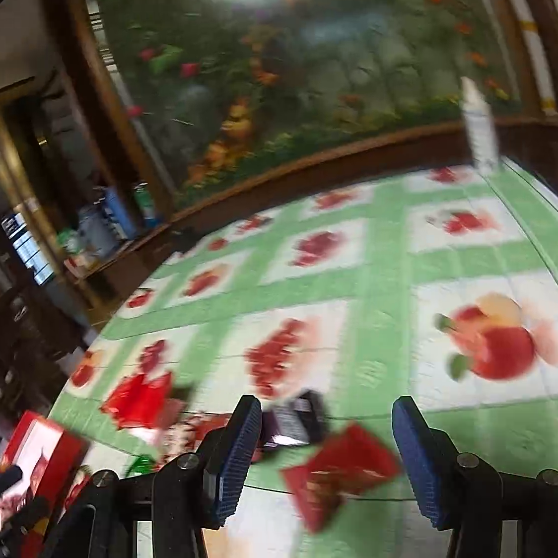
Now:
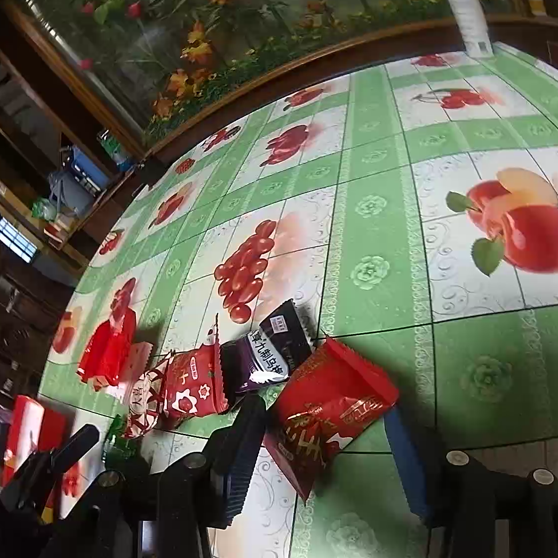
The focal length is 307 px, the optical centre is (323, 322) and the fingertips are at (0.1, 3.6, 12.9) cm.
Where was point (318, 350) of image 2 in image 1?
[330, 426]
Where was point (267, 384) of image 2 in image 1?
[289, 447]
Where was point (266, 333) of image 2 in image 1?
[290, 411]
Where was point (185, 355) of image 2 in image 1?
[217, 416]
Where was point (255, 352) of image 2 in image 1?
[279, 422]
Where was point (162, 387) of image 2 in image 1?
[194, 438]
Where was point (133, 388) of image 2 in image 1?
[163, 434]
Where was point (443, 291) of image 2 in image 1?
[422, 391]
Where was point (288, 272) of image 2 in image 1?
[308, 366]
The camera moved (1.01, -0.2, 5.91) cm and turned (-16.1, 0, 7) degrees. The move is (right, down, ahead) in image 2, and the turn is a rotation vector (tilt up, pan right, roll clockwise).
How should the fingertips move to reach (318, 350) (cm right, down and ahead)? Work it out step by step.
Match in image 1: (330, 426)
Lens distortion: small
With the camera's turn undone = (330, 426) rotated by (16.1, 0, -7) degrees = (336, 335)
Shift in x = 336 − 318 = 18 px
Pixels from centre = 336 − 323 = 13 px
Depth = (focal length × move right − pixels from centre × move ahead) ÷ shift = (307 × 1.01 − 13 × 5.91) ÷ 18 = (310.07 − 76.83) ÷ 18 = 233.24 ÷ 18 = 13.0 cm
Right of the camera = (x − centre x) × depth ÷ focal length = (318 − 323) × 13.0 ÷ 307 = -0.2 cm
Down from the camera = (y − centre y) × depth ÷ focal length = (350 − 322) × 13.0 ÷ 307 = 1.2 cm
From the fingertips = (right, down, depth) − fingertips = (-0.2, 1.2, 13.0) − (0.1, 3.6, 12.9) = (-0.3, -2.4, 0.1) cm
If I closed now, would that point be between the fingertips? no
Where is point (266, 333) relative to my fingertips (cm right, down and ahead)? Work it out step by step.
Match in image 1: (290, 411)
Lens distortion: small
With the camera's turn undone = (290, 411) rotated by (16.1, 0, -7) degrees = (297, 326)
Shift in x = 297 − 266 = 31 px
Pixels from centre = 297 − 323 = -26 px
Depth = (focal length × move right − pixels from centre × move ahead) ÷ shift = (307 × 1.01 − (-26) × 5.91) ÷ 31 = (310.07 − (-153.66)) ÷ 31 = 463.73 ÷ 31 = 15.0 cm
Right of the camera = (x − centre x) × depth ÷ focal length = (266 − 323) × 15.0 ÷ 307 = -2.8 cm
Down from the camera = (y − centre y) × depth ÷ focal length = (333 − 322) × 15.0 ÷ 307 = 0.5 cm
From the fingertips = (right, down, depth) − fingertips = (-2.8, 0.5, 15.0) − (0.1, 3.6, 12.9) = (-2.9, -3.1, 2.1) cm
If I closed now, would that point be between the fingertips? no
